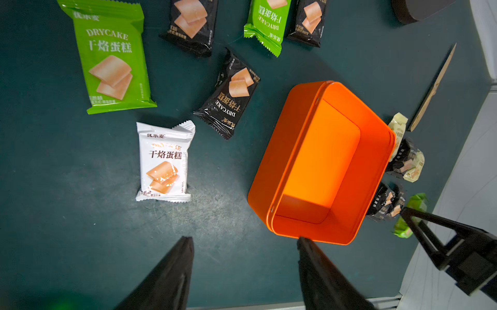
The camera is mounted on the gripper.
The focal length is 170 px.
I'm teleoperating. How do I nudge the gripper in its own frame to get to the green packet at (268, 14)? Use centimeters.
2.3 to the right, then 12.7 up, then 16.8 forward
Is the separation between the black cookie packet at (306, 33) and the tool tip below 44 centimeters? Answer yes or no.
yes
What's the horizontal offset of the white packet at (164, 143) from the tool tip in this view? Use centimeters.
8.1 to the left
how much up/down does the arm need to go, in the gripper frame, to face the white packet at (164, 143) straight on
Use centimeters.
1.8 up
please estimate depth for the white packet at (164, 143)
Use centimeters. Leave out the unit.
17.1
